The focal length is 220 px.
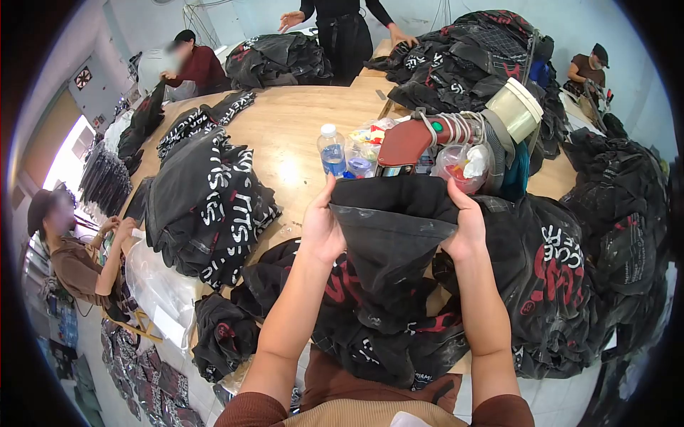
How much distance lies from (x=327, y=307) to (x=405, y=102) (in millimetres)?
739

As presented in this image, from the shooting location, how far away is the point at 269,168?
70.3 cm

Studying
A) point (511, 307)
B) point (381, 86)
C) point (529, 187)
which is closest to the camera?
point (511, 307)

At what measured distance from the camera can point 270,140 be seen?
0.777m

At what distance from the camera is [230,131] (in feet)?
2.855

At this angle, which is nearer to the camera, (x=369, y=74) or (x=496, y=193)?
(x=496, y=193)

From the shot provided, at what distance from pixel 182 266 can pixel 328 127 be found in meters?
0.482

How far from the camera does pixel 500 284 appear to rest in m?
0.341

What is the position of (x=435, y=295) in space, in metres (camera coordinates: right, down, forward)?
(0.202, 0.195, 0.464)

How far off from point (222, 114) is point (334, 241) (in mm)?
1062

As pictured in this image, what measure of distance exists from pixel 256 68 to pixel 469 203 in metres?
1.193

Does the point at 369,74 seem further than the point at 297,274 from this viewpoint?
Yes

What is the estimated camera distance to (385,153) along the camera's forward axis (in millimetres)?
264

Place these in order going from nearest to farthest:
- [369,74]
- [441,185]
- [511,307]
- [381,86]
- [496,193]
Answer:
[441,185]
[511,307]
[496,193]
[381,86]
[369,74]

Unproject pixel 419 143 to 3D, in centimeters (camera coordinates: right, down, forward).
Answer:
(9.6, -9.5, 28.2)

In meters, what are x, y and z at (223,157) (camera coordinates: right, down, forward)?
(-0.314, -0.137, 0.476)

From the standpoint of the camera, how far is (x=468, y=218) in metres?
0.270

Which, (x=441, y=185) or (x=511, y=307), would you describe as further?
(x=511, y=307)

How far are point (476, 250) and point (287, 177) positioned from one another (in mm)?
569

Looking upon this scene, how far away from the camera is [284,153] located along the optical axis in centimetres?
72.9

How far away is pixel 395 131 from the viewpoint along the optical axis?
28.4cm

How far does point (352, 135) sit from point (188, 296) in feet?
2.150

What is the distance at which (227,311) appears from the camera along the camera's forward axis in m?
0.383
